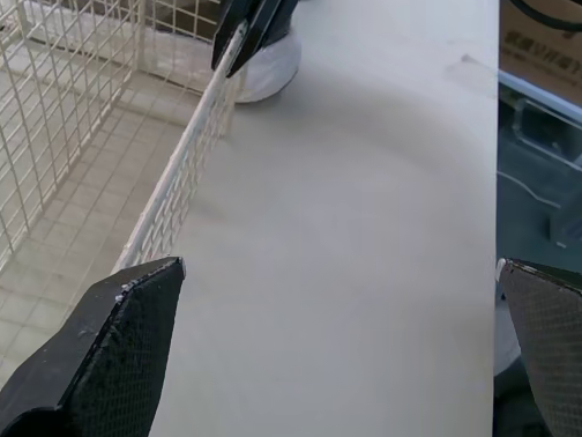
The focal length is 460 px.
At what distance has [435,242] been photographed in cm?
31.5

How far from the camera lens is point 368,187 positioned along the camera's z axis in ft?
1.08

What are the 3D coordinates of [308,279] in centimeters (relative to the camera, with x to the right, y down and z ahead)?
(1.1, 3.6, 27.0)

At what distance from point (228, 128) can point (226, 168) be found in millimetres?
36

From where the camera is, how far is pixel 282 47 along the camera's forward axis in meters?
0.34

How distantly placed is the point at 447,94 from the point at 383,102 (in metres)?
0.08

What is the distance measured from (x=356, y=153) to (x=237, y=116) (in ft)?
0.30

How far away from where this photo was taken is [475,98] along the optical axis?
442 mm

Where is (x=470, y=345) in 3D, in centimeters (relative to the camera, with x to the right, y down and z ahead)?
(10.9, 7.7, 27.1)

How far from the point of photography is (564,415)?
0.248 ft

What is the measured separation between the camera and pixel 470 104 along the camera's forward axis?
43.2cm

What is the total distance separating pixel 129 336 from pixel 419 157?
0.33 meters

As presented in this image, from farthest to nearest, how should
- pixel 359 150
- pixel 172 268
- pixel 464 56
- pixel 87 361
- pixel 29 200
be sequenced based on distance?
pixel 464 56 → pixel 359 150 → pixel 29 200 → pixel 172 268 → pixel 87 361

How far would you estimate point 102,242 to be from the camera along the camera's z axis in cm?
24.9

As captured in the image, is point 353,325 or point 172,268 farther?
point 353,325

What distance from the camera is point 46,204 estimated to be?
0.26 metres

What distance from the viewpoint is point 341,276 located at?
27.6cm

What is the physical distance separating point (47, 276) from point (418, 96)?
0.33m

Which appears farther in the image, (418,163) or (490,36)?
(490,36)

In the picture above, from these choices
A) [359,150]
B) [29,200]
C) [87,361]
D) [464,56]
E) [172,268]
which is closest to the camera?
[87,361]

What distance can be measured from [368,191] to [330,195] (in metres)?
0.03

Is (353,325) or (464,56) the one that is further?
(464,56)

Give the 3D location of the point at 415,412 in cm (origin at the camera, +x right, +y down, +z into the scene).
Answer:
(6.6, 10.3, 23.6)
